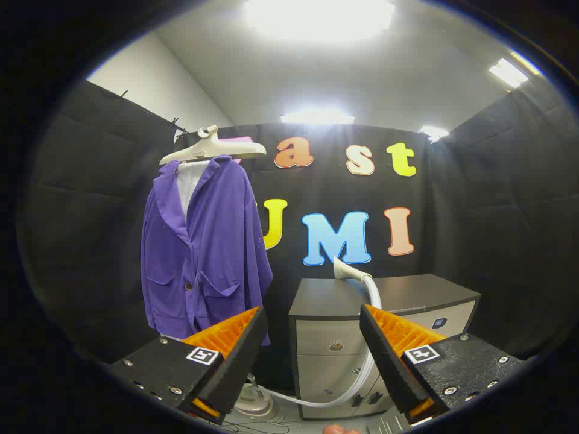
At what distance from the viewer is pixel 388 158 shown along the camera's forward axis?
1026 mm

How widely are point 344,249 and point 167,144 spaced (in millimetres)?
1439

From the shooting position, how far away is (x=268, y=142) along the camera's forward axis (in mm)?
1139

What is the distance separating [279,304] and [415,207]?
988mm

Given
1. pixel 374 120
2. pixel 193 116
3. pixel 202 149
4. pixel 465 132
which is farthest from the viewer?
pixel 374 120

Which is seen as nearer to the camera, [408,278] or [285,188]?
[408,278]

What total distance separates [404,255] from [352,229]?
35.5 centimetres

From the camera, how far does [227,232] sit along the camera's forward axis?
1.504ft

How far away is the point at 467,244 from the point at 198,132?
1.365m

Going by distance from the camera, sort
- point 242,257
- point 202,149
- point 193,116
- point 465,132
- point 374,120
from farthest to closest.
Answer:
1. point 374,120
2. point 193,116
3. point 465,132
4. point 202,149
5. point 242,257

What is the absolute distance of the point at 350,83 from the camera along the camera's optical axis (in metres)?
2.040

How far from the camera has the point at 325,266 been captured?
978 mm

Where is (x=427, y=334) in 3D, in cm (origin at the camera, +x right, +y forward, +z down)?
(7.5, 7.1, 7.6)

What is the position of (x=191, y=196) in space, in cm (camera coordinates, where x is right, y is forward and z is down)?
(-25.3, 46.3, -6.1)

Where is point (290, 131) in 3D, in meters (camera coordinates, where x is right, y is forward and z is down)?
(-0.009, 1.141, -0.616)

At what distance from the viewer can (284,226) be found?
3.403 ft

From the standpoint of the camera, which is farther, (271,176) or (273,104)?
(273,104)

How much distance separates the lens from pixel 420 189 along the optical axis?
0.973 meters

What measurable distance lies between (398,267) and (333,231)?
0.441 meters

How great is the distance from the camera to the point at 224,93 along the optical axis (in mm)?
2500

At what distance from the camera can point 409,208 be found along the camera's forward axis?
968mm

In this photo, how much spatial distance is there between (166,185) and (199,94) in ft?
9.259

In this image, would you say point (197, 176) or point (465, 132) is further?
point (465, 132)
